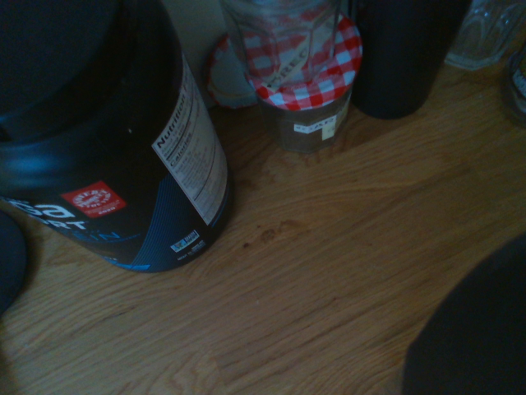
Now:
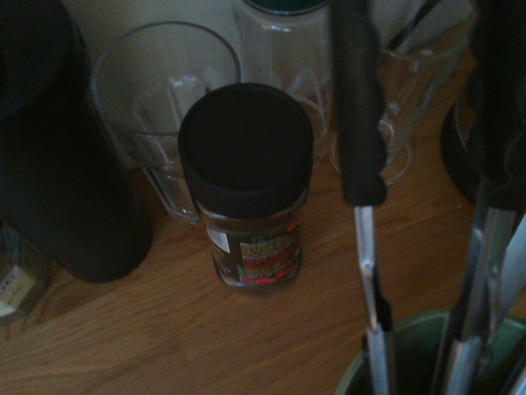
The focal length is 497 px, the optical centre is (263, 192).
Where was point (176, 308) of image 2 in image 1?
[462, 139]
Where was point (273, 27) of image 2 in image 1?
out of view
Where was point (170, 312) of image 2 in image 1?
[457, 143]
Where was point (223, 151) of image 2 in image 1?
out of view
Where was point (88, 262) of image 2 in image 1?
[400, 93]
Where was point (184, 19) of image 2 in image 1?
out of view
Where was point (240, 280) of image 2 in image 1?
out of view
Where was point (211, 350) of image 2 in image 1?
[500, 173]
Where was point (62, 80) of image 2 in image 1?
out of view
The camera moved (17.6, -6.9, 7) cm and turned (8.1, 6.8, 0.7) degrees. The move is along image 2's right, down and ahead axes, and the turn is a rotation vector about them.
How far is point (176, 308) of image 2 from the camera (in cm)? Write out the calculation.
Match in image 1: (462, 139)
Lens distortion: small
With the camera's turn undone = (462, 139) rotated by (-8.1, -6.8, -0.7) degrees = (395, 208)
Shift in x = 395 − 176 = 219 px
Pixels from centre = 395 − 263 = 132 px
Depth = (focal length × move right − pixels from centre × move ahead) / shift = (497 × 17.6 − 132 × 7) / 219 = (8747.2 − 924) / 219 = 7823.2 / 219 = 35.7 cm
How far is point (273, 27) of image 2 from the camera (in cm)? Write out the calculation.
Match in image 1: out of view, so can't triangulate
Depth ≈ 26.7 cm
